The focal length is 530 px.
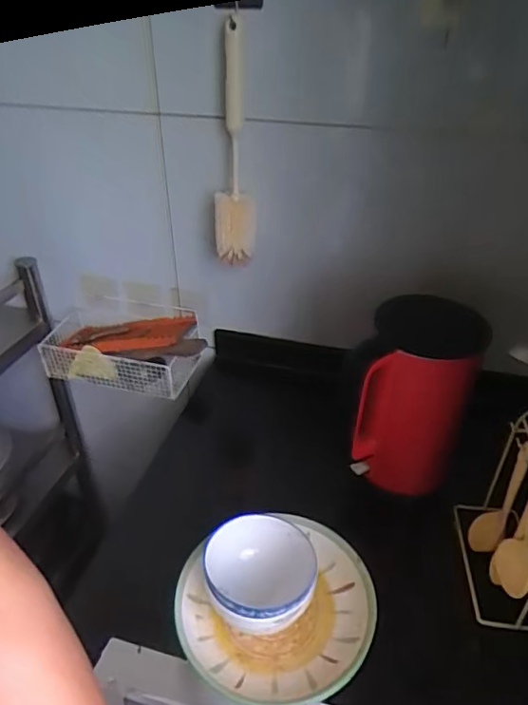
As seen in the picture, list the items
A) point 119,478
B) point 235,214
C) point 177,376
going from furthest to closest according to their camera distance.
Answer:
point 119,478 > point 177,376 > point 235,214

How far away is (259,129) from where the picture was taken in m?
0.79

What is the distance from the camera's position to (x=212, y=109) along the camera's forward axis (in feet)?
2.64

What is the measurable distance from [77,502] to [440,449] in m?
1.04

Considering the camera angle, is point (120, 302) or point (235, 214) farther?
point (120, 302)

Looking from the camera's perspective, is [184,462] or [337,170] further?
[184,462]

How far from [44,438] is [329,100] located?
110.1 cm

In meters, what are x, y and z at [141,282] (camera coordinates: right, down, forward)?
(-0.229, -0.130, 0.988)

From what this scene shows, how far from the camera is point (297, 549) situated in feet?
1.86

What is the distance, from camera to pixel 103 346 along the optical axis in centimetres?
93.8

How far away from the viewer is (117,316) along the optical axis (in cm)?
103.4

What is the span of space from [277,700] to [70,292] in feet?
2.64

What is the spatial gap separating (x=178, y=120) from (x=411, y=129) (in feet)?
1.17

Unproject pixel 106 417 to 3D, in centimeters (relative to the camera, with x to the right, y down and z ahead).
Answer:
(-37.6, 15.6, 126.9)

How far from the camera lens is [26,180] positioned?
0.96 metres

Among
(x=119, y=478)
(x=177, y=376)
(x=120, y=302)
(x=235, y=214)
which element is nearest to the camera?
(x=235, y=214)

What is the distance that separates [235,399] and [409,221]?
1.537ft

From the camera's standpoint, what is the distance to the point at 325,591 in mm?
590

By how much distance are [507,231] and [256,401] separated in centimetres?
54.0

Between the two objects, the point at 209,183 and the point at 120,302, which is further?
the point at 120,302

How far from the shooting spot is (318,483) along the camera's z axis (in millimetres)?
962

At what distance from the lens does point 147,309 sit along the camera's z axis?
1.00 metres

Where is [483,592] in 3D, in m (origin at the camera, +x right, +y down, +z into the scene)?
(0.248, 0.271, 0.598)
